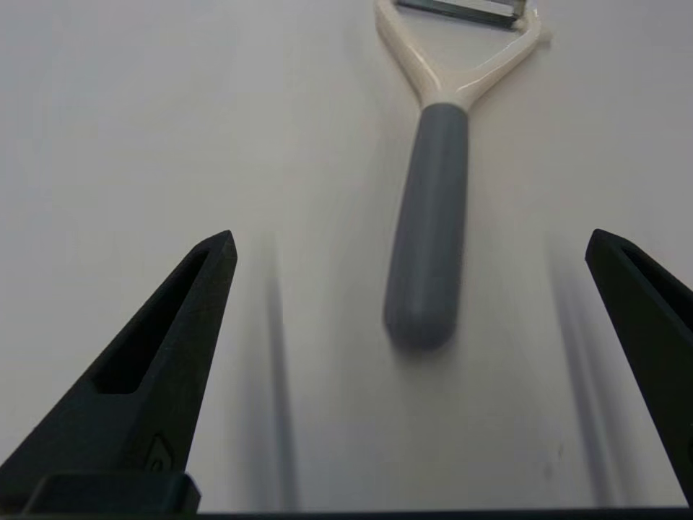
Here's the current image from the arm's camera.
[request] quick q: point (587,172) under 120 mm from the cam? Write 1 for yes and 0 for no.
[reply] 0
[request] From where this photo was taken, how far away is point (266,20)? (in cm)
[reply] I'd estimate 19 cm.
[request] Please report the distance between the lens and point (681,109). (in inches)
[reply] About 7 in from the camera.
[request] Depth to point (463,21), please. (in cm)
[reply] About 19 cm.
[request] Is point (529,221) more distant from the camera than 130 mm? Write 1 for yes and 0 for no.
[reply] 1
